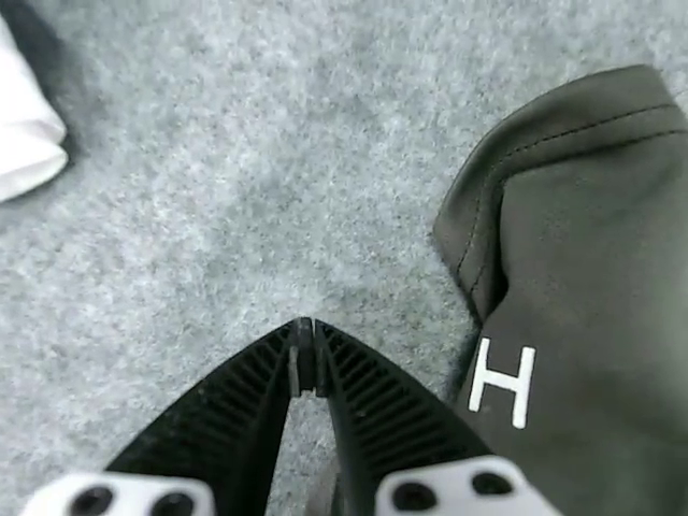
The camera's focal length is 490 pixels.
how far is the spot at (125,382) from the white shirt at (28,134) in real life
About 7.2 cm

what depth is the white shirt at (28,134) at
About 12.3 cm

Depth-wise, which is further back, the spot at (145,240) or the spot at (367,392)?
The spot at (145,240)

What depth does the camera see the spot at (71,43) at?
About 12.4 cm

What distance separates the spot at (145,240) from the spot at (367,392)?
About 7.5 cm

